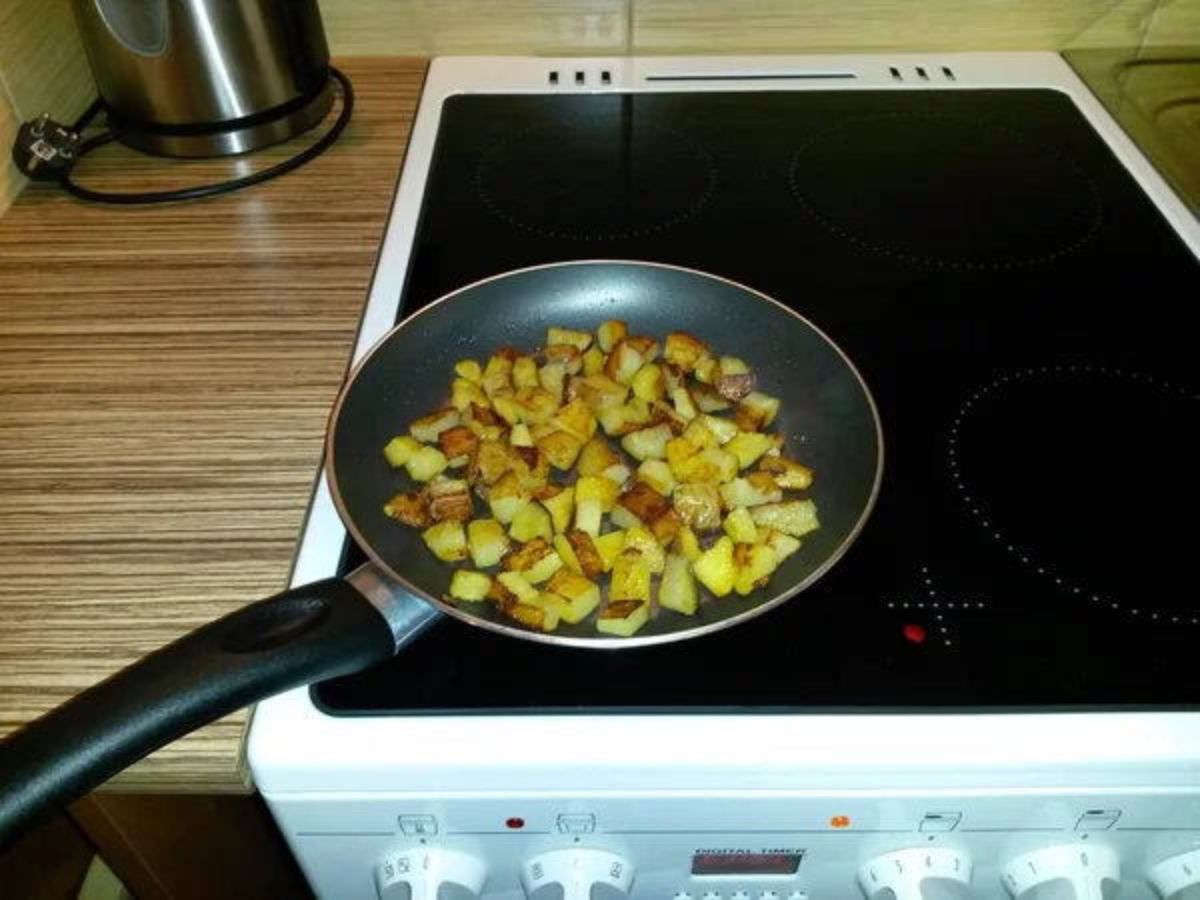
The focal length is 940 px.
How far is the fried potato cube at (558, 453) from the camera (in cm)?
58.9
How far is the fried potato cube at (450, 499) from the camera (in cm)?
55.2
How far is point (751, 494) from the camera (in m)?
0.564
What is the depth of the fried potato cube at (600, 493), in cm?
55.8
